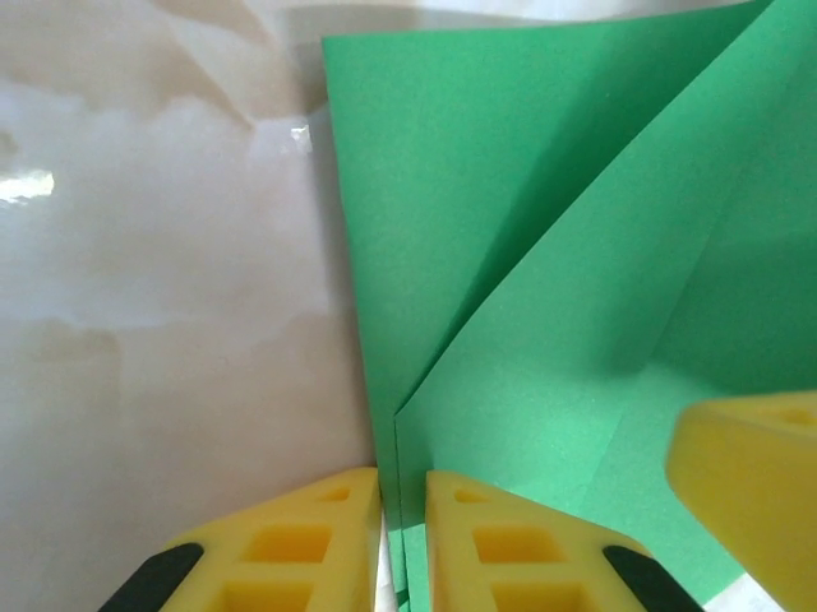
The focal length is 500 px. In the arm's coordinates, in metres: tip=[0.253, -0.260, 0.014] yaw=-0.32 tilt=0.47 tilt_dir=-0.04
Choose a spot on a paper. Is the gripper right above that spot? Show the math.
Paper: pixel (538, 376)
Spot straight below the gripper: (404, 493)
Offset right in the image ≈ 0.026 m
Offset up in the image ≈ 0.020 m
Image right, in the arm's axes = (cos(yaw), sin(yaw)) = (cos(-0.32), sin(-0.32)) = (0.949, -0.315)
Image up, in the arm's axes = (-sin(yaw), cos(yaw)) = (0.315, 0.949)
Move = offset right × image right + offset up × image up = 0.026 × (0.949, -0.315) + 0.020 × (0.315, 0.949) = (0.031, 0.011) m
Goal = tip + move = (0.253, -0.260) + (0.031, 0.011) = (0.284, -0.249) m
Distance to move = √(0.031² + 0.011²) = 0.033 m
Lined up (within 0.02 m)? 0.033 ≥ 0.02, so no
